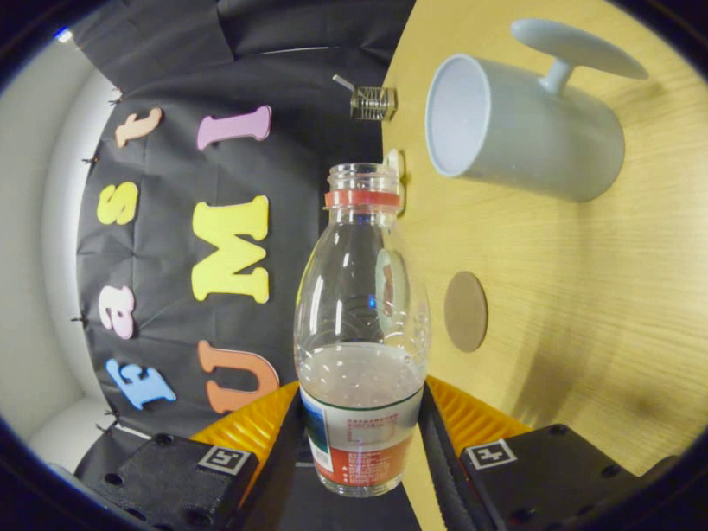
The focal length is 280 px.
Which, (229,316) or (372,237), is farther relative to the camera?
(229,316)

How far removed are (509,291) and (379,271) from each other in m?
0.170

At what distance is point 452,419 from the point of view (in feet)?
0.295

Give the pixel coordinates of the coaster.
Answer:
(466, 311)

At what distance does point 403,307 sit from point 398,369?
2.7 centimetres

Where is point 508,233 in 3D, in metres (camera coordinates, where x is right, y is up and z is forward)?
(0.132, 0.032, 0.216)

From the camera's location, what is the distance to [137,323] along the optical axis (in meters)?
0.850

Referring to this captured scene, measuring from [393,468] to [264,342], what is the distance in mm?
781

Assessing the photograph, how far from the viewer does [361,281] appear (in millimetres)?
96

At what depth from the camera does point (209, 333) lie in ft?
2.718

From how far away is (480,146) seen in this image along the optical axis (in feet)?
0.268

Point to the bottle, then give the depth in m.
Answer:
(360, 329), 0.095 m

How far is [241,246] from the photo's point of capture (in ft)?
2.677

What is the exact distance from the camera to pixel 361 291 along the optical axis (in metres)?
0.096

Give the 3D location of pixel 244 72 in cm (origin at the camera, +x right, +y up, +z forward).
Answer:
(-44.0, 88.6, 80.5)

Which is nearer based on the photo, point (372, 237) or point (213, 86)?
point (372, 237)

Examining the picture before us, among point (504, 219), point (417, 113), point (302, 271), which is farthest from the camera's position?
point (302, 271)

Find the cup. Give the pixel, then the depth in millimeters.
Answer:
[522,130], 76 millimeters

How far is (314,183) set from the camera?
2.626 feet

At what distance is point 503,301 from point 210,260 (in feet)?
2.771
